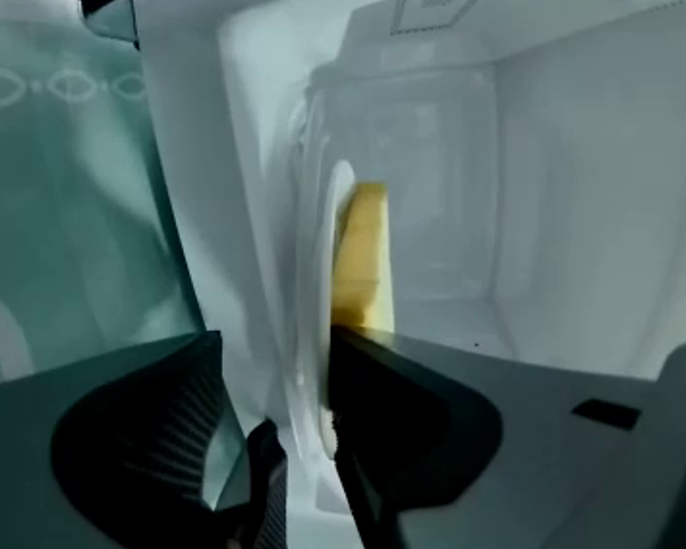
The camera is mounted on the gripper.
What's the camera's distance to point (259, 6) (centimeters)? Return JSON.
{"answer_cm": 5}
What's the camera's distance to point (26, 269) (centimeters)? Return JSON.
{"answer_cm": 5}
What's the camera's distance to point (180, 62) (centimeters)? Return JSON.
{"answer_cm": 6}
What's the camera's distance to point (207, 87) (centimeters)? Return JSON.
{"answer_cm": 6}
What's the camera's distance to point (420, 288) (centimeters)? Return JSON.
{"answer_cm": 37}
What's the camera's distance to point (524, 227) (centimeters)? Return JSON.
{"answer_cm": 27}
